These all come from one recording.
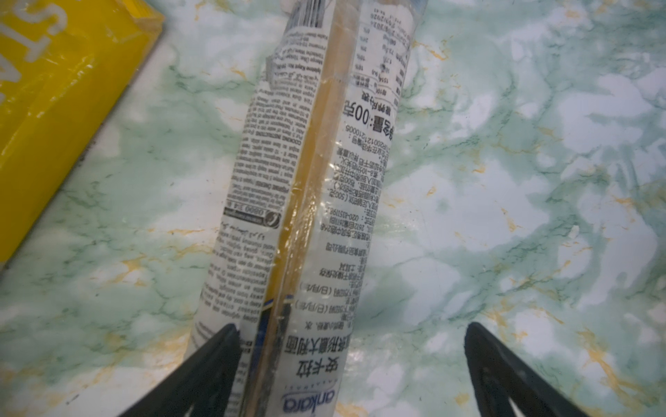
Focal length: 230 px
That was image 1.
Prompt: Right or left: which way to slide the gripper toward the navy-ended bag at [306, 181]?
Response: left

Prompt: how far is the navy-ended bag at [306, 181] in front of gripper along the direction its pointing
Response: about 41 mm

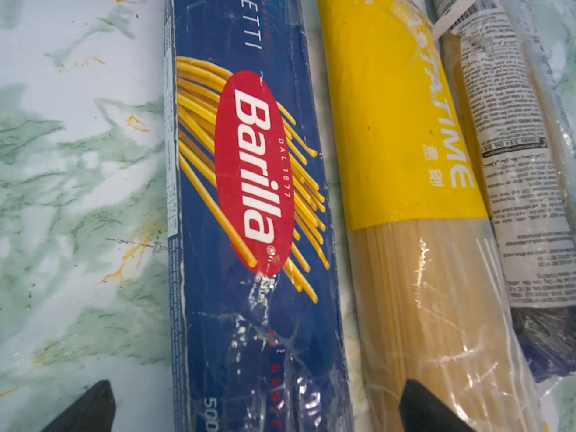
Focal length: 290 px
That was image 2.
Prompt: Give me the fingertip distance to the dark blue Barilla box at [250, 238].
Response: about 50 mm

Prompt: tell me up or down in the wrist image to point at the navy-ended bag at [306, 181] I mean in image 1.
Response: up

